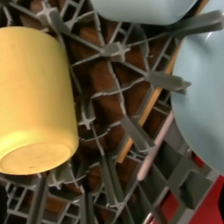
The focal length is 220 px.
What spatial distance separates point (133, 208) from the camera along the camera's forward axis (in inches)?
10.12

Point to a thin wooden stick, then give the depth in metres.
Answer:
(146, 113), 0.228 metres

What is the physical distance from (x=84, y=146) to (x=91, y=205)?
0.219 feet

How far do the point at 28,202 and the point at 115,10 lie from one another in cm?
22.8

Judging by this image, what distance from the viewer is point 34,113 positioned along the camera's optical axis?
124mm

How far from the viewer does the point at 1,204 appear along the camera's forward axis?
0.302ft

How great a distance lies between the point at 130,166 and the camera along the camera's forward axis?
27.1 cm

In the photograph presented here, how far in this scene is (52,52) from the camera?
159 mm

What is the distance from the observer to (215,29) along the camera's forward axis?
15.9 cm

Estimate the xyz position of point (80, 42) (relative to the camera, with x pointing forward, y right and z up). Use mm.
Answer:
(218, -31, 68)

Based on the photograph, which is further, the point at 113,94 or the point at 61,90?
the point at 113,94

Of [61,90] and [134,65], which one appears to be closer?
[61,90]

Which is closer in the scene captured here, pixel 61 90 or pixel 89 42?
pixel 61 90

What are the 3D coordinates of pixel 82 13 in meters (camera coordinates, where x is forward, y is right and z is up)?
(0.210, -0.028, 0.093)

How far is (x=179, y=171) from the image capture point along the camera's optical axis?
0.207 metres

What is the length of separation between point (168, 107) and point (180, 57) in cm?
5.6

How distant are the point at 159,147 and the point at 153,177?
0.109 ft

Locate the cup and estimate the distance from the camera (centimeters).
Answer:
(24,101), 12.6 centimeters

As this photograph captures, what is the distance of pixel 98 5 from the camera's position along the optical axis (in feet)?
0.478
